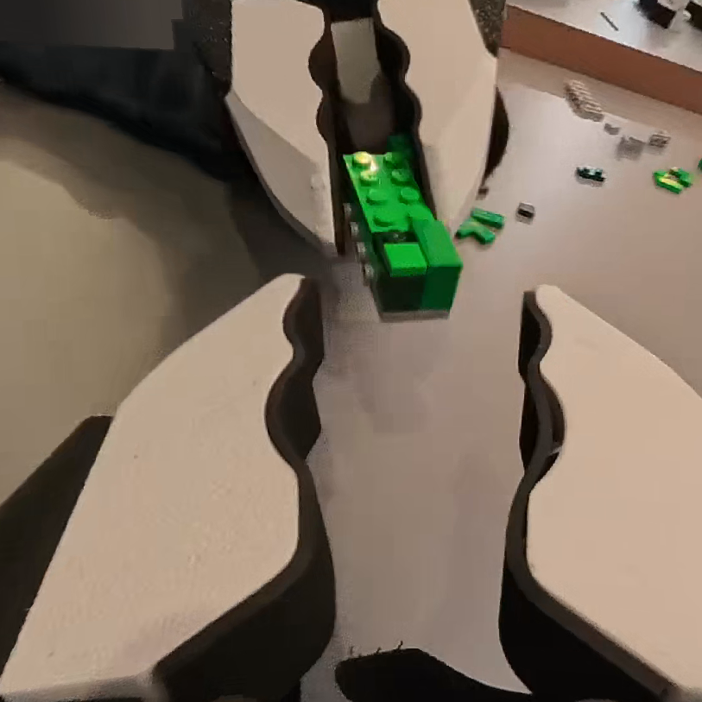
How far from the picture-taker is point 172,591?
2.84 inches

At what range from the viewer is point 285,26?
198mm

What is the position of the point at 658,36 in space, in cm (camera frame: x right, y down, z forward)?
(26.2, -26.7, 55.8)

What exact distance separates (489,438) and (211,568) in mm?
165

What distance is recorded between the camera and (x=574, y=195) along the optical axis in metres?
0.373

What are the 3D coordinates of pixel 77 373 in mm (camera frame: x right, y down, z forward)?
(-77, 6, 210)

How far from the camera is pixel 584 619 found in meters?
0.066

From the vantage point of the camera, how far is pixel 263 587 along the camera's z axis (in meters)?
0.071

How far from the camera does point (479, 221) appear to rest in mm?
323

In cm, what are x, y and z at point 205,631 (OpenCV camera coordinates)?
(-1.3, 2.6, 6.8)

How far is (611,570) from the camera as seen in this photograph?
70mm

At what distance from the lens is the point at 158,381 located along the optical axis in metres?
0.102

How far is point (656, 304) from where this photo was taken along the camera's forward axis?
31.2 centimetres
